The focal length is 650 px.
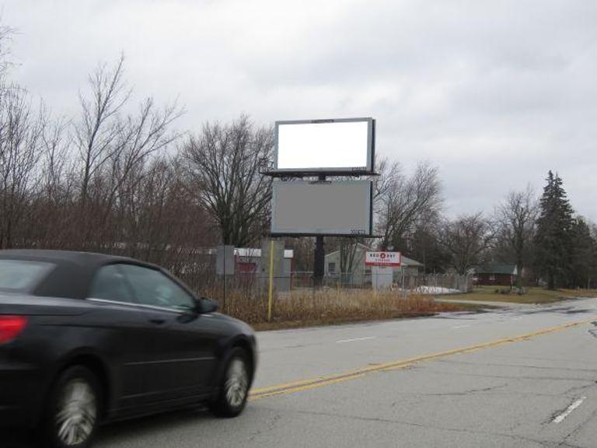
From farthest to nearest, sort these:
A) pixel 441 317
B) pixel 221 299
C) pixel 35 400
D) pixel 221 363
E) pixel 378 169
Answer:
pixel 378 169 → pixel 441 317 → pixel 221 299 → pixel 221 363 → pixel 35 400

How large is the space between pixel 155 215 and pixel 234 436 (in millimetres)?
14997

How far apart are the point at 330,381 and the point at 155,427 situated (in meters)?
3.95

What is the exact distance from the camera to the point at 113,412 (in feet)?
18.1

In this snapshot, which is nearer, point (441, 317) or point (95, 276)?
point (95, 276)

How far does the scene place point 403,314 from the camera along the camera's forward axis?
30016 mm

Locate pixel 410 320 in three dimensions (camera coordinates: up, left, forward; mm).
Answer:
(-4060, -4712, 27359)

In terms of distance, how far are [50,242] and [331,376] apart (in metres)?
9.95

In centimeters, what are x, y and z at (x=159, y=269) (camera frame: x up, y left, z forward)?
(-47, 142, 668)

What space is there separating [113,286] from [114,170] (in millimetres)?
15514

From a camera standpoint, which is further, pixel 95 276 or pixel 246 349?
pixel 246 349

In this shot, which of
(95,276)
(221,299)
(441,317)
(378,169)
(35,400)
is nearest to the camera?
(35,400)

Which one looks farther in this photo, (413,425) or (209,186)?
(209,186)

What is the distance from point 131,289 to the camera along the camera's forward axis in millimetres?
6062

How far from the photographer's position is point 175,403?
6297 millimetres

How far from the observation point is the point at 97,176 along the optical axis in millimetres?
20188

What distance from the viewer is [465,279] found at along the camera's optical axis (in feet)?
215

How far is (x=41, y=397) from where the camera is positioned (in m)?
4.78

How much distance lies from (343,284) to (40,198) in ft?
61.4

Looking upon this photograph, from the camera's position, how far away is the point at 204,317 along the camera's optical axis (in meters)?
6.81

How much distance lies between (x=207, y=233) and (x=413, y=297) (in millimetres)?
13469

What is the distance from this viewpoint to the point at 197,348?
652cm

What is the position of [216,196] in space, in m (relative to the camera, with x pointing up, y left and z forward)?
(2.64, 7.84, 62.38)
